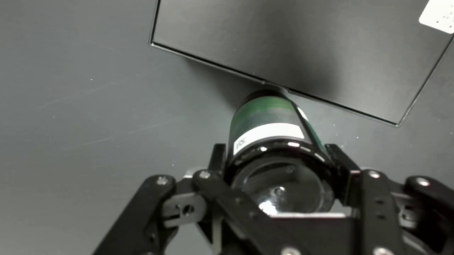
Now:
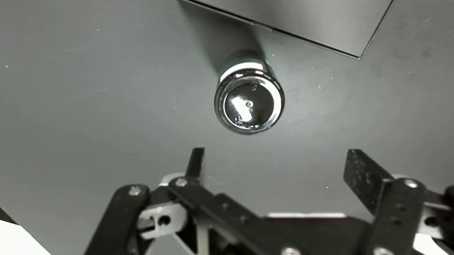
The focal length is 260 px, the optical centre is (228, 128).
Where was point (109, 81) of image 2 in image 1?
[107, 135]
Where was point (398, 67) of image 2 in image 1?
[438, 128]
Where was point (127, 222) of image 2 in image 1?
on the gripper
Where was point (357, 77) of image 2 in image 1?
[389, 138]
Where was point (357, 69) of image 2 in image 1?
[388, 129]
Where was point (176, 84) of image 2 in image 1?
[179, 140]
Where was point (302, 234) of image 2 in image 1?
on the gripper
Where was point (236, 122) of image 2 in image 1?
hidden
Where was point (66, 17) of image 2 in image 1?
[65, 69]
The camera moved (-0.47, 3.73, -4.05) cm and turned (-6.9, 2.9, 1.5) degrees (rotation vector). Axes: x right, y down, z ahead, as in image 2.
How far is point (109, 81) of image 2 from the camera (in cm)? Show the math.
Match in image 1: (107, 135)
Lens distortion: small
Without the rotation = (107, 135) rotated by (6.9, -2.9, -1.5) degrees = (90, 107)
Parallax in y = 107 - 81 = 26 px
Pixels from centre = 107 - 128 = -21 px
Depth = (focal length * move down - pixels from centre * move ahead) / parallax = (260 * 3.73 - (-21) * (-4.05)) / 26 = (969.8 - 85.05) / 26 = 884.75 / 26 = 34.0 cm
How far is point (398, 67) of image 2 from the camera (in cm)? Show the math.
Match in image 1: (438, 128)
Lens distortion: small
Without the rotation = (438, 128) rotated by (6.9, -2.9, -1.5) degrees = (418, 92)
Parallax in y = 92 - 67 = 25 px
Pixels from centre = 92 - 128 = -36 px
Depth = (focal length * move down - pixels from centre * move ahead) / parallax = (260 * 3.73 - (-36) * (-4.05)) / 25 = (969.8 - 145.8) / 25 = 824 / 25 = 33.0 cm
